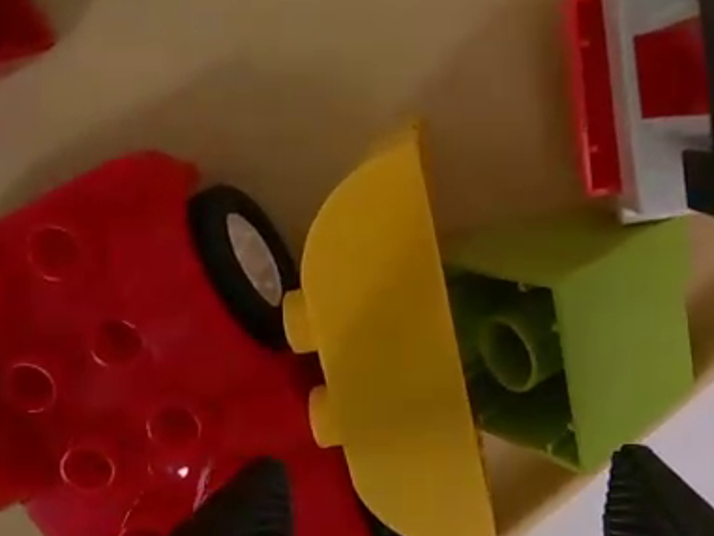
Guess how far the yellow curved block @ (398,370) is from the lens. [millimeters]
I'd estimate 106 millimeters.

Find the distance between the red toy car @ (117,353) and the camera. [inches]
About 4.6 inches.

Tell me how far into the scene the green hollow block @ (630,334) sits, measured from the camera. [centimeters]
The depth is 10.9 centimeters.

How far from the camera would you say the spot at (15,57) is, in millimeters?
It's about 120 millimeters away.

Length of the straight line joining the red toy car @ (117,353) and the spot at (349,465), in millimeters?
They're about 39 millimeters apart.

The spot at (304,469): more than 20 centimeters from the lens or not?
nope

